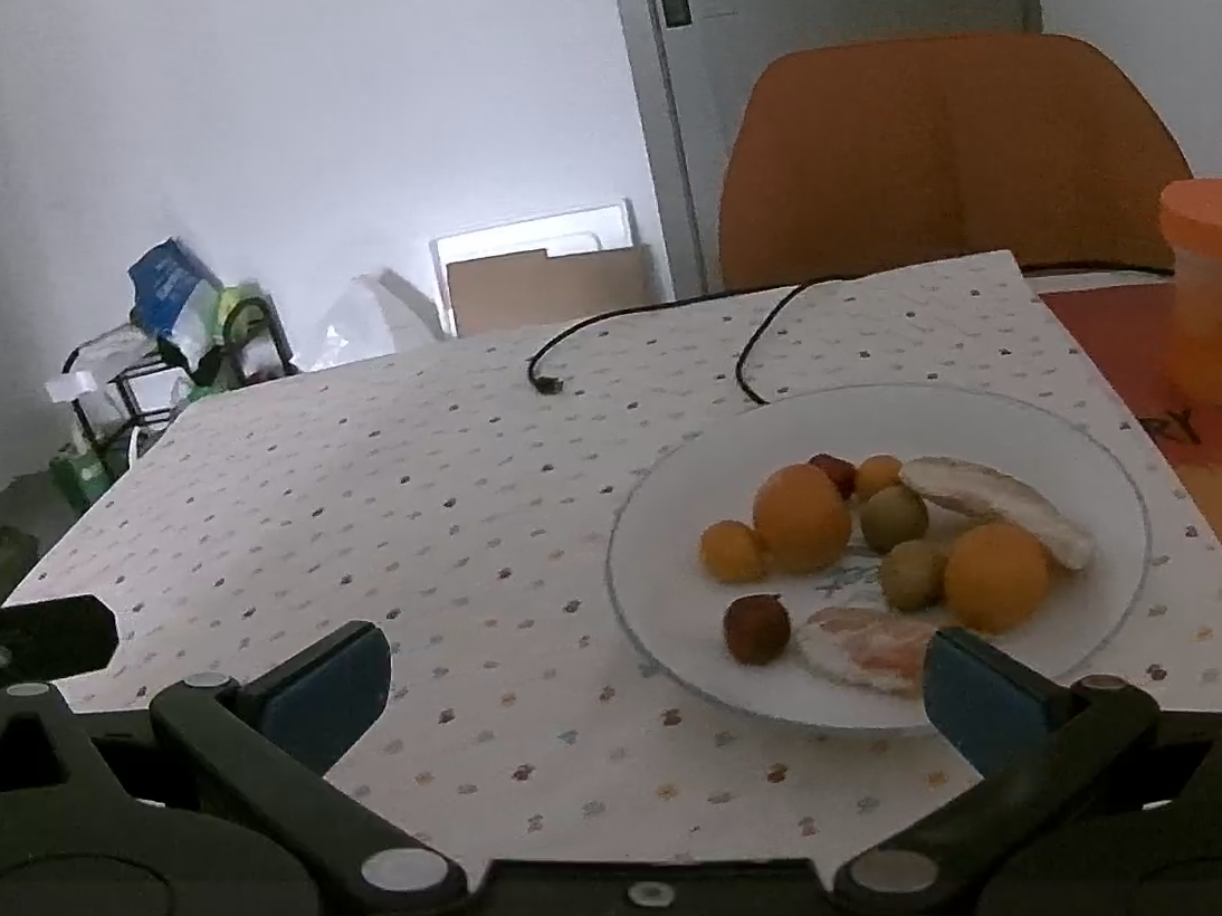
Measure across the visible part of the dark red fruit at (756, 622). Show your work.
Actual size ≈ 2.5 cm
Edges: (756, 594), (756, 666)
Apparent size = 666 − 594 = 72 px
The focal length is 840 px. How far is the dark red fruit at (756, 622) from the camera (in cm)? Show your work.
Distance from the camera = focal length × actual size ÷ apparent size = 840 × 2.5 ÷ 72 = 29.2 cm
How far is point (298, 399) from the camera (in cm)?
60.9
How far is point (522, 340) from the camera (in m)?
0.610
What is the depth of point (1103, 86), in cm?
66.2
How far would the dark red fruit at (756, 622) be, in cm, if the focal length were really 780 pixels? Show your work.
Distance from the camera = focal length × actual size ÷ apparent size = 780 × 2.5 ÷ 72 = 27.1 cm
